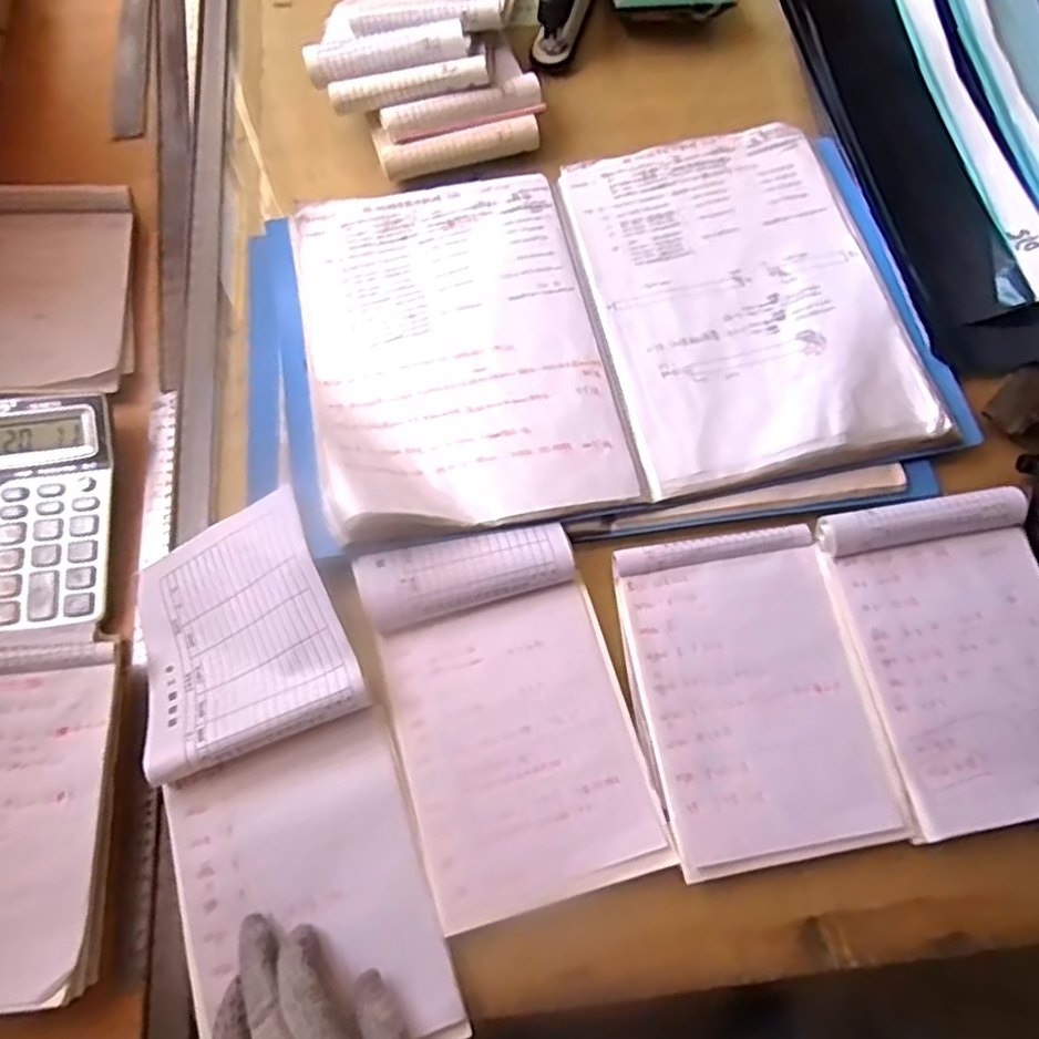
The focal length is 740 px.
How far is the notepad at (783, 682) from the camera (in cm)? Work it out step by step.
Opposite edges: (706, 537), (803, 859)
True size ≈ 20.9 cm
Apparent size = √((803 - 706)² + (859 - 537)²) = 336 px
Depth = focal length × true size / apparent size = 740 × 20.9 / 336 = 46.0 cm
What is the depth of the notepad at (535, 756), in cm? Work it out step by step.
Opposite edges: (450, 539), (563, 899)
True size ≈ 23.2 cm
Apparent size = √((563 - 450)² + (899 - 539)²) = 377 px
Depth = focal length × true size / apparent size = 740 × 23.2 / 377 = 45.5 cm
